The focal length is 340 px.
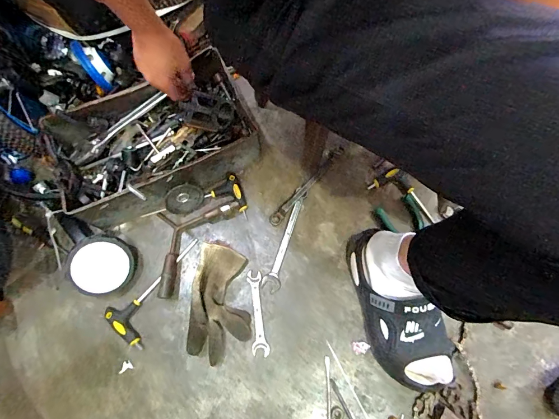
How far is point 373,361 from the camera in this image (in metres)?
0.587

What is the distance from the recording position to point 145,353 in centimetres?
59.3

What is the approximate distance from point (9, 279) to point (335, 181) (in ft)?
2.116

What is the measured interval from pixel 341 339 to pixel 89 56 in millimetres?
731

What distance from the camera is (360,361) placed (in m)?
0.588

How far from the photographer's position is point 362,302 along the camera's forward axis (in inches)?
23.46

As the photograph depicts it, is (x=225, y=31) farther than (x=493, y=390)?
No

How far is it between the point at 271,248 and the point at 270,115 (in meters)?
0.303

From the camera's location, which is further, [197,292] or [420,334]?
[197,292]

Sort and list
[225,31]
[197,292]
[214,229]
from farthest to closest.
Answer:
1. [214,229]
2. [197,292]
3. [225,31]

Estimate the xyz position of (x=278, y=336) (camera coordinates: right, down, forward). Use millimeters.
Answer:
(-1, 226, 602)

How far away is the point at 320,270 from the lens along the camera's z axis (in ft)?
2.091

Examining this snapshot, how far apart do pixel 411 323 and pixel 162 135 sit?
0.555 metres

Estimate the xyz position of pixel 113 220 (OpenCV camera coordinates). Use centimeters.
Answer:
(-31.9, 2.1, 65.2)

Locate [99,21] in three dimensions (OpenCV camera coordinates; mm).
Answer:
(-355, -372, 670)

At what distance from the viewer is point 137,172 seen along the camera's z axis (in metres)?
0.656

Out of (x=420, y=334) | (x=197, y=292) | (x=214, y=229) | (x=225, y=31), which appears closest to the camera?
(x=225, y=31)

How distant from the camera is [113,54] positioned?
27.56 inches

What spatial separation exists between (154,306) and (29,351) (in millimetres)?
230

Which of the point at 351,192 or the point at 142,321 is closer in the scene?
the point at 142,321

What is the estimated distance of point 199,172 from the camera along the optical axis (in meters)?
0.649

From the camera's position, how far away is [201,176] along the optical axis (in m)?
0.657

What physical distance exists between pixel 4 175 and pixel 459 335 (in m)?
0.919
